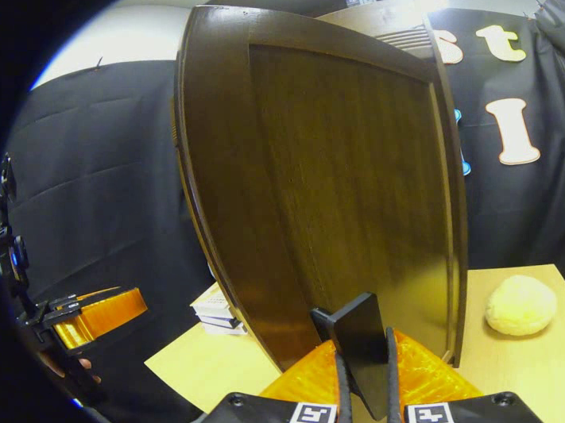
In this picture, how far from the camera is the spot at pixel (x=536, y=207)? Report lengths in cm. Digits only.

63

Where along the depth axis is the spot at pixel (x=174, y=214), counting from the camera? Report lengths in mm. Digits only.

1203

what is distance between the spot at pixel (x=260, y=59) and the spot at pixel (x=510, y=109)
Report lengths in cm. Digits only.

109

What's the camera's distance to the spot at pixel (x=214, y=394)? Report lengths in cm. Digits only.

47

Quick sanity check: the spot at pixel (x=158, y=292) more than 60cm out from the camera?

Yes.

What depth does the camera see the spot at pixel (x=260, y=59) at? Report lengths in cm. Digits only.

12

